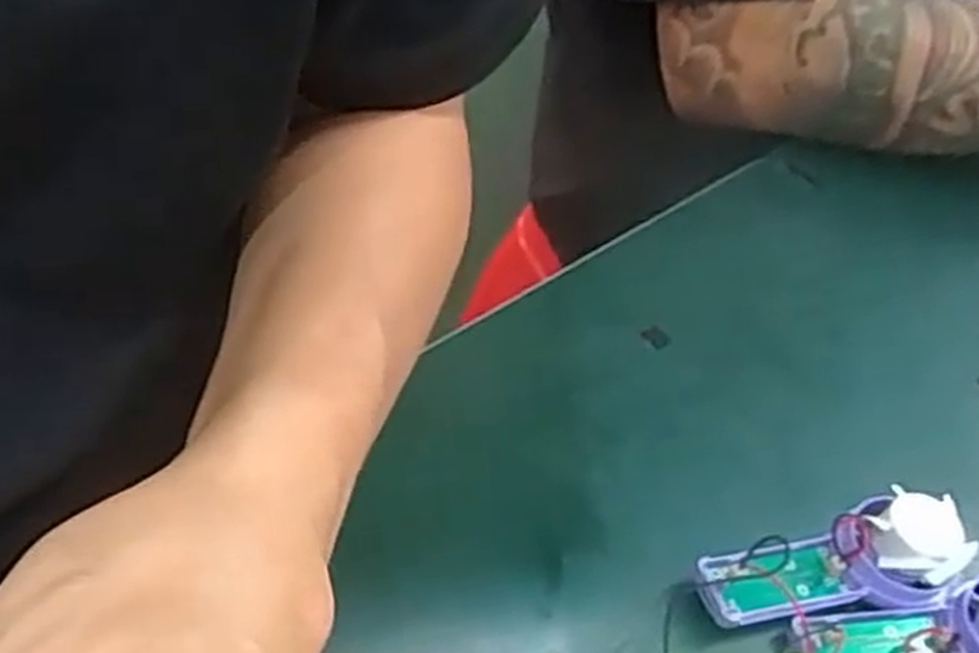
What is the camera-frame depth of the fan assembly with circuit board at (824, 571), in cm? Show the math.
Opposite edges: (696, 570), (977, 541)
True span across the view ≈ 9.8 cm
Apparent span = √((977 − 696)² + (570 − 541)²) = 282 px
Focal length ≈ 1030 px
Distance from the camera = focal length × true span ÷ apparent span = 1030 × 9.8 ÷ 282 = 35.8 cm
